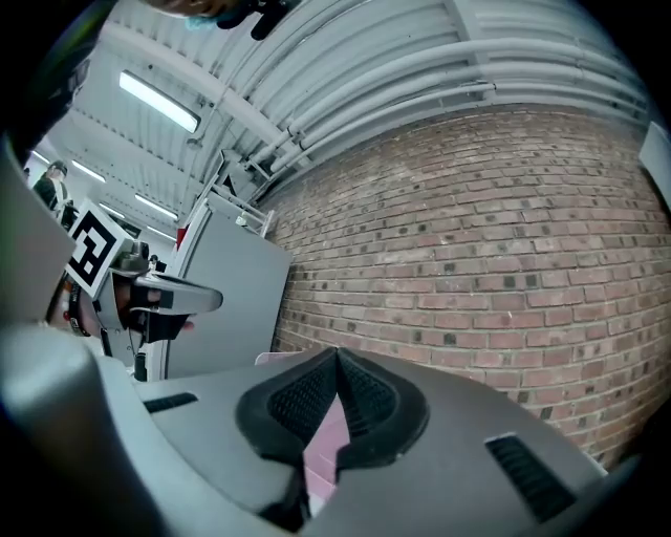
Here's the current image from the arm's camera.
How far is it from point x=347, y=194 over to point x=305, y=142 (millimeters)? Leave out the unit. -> 725
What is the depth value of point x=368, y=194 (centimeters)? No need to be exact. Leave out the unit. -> 83
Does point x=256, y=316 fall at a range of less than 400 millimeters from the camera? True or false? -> False.
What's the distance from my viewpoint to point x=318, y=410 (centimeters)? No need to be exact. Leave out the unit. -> 8
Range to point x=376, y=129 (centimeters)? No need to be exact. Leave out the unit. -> 102
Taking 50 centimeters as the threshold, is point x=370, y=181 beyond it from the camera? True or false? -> True.
